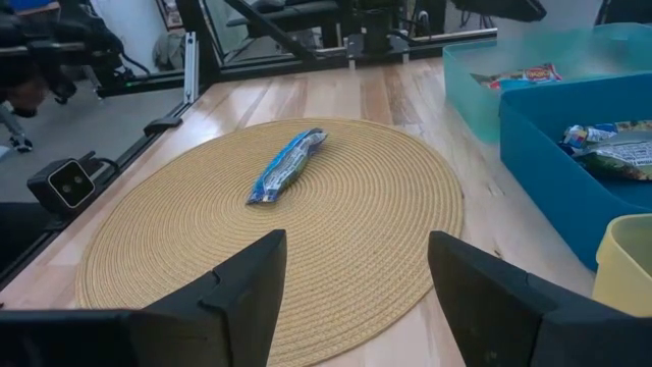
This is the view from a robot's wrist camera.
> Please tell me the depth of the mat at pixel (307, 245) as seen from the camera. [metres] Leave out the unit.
0.280
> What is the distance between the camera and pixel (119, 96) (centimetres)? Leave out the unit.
75.5
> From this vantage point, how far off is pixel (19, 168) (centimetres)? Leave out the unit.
239.1
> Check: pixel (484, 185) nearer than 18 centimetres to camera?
no
